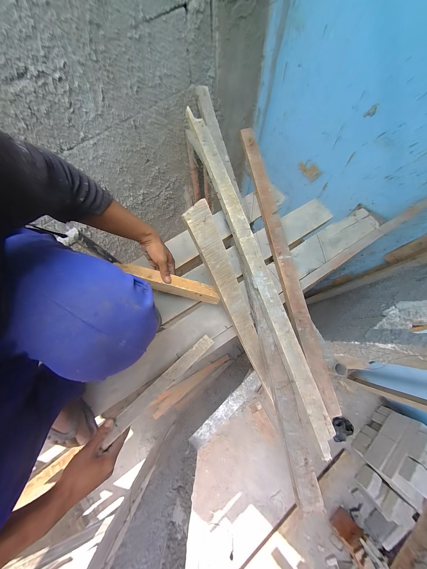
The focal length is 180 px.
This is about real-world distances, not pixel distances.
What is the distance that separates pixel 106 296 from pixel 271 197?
0.683 metres

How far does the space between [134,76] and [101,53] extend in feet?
0.370

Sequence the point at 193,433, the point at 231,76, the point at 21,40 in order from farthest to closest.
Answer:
1. the point at 193,433
2. the point at 231,76
3. the point at 21,40

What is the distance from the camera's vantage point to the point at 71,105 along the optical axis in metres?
0.601

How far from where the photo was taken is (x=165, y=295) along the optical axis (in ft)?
2.006

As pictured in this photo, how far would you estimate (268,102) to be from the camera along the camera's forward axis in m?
1.006

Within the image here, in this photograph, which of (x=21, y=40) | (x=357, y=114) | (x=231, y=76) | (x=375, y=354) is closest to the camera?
(x=21, y=40)

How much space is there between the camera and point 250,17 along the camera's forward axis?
737 millimetres

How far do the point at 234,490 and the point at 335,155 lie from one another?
298.3 centimetres

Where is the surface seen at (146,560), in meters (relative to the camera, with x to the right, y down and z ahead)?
(-0.229, 0.939, 0.626)

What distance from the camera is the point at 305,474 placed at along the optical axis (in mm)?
476

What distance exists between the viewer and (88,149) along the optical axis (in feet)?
2.367

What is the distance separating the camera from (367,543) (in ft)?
4.822

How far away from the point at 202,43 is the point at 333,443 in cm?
321.8

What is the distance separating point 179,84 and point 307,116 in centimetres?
63.6

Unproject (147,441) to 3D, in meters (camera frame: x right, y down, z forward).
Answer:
(-0.719, 1.720, 2.010)

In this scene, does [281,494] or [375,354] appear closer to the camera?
[375,354]

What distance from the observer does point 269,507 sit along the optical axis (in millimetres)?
1825

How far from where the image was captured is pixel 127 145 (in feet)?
2.611

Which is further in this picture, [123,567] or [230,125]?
[230,125]

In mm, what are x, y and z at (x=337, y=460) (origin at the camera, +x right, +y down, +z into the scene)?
(1306, 1864, 1947)

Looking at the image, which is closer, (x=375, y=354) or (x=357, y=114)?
(x=375, y=354)

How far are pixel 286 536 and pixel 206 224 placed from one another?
2.881 metres
